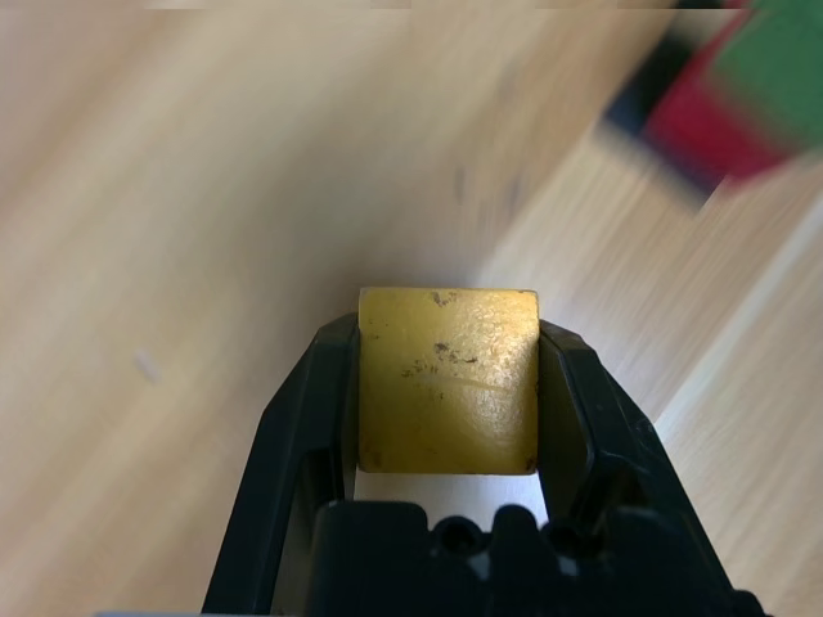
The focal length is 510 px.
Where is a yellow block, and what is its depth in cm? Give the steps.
Location: (446, 382)
Endpoints: (446, 474), (449, 289)
Span in the image = √((449 − 446)² + (474 − 289)²) = 185 px
Physical span ≈ 3.9 cm
Distance = focal length × physical span / span in the image = 510 × 3.9 / 185 = 10.8 cm
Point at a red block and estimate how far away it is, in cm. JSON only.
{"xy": [702, 124], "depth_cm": 14.9}
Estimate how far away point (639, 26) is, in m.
0.167
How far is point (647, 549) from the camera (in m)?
0.062
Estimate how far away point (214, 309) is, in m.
0.163
